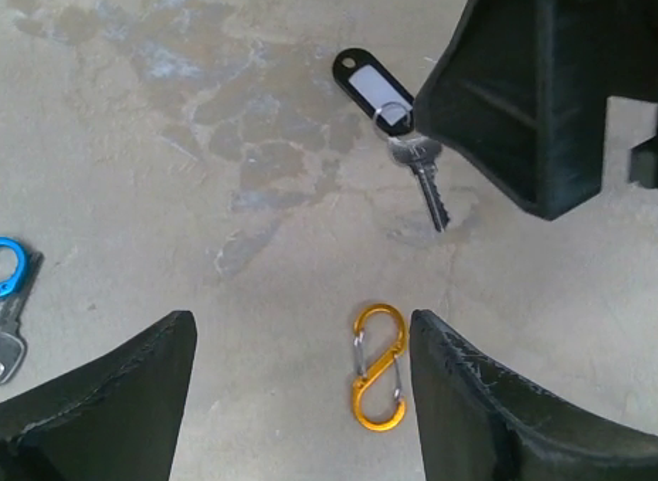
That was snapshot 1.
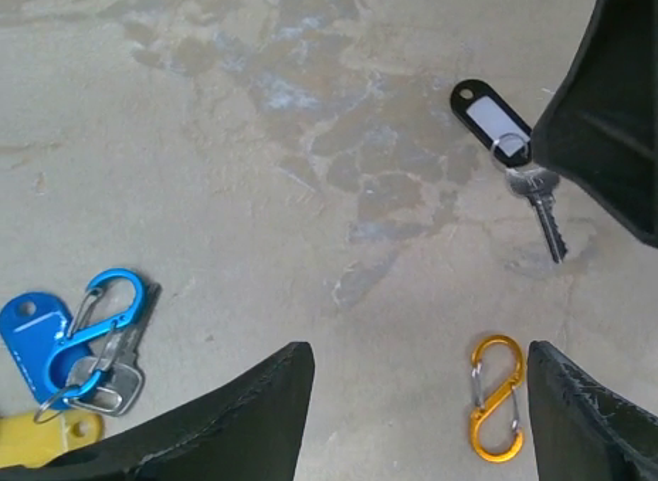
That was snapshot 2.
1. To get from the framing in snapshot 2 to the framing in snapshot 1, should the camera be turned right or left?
right
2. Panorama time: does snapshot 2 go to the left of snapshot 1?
yes
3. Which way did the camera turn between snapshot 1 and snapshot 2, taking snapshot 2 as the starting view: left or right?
right
